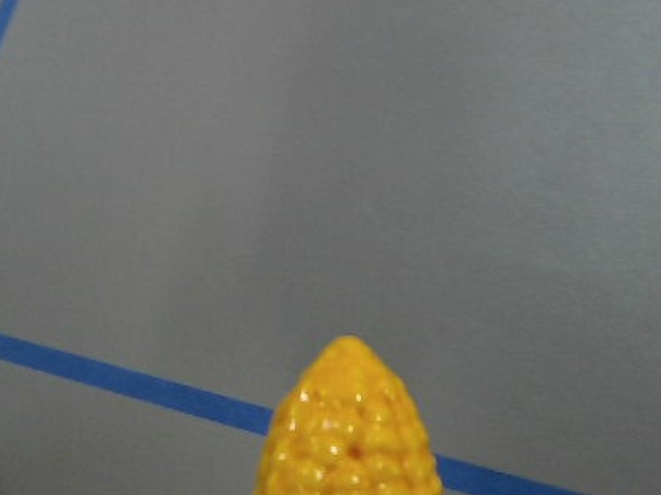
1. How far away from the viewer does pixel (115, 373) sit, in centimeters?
Roughly 30.0 cm.
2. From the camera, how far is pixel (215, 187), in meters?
Roughly 0.319 m.
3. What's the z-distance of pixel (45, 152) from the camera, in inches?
Roughly 13.3 in.
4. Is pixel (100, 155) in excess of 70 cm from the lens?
Nope.
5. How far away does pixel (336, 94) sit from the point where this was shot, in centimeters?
Roughly 32.2 cm.
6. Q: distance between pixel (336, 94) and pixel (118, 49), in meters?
Roughly 0.111 m.
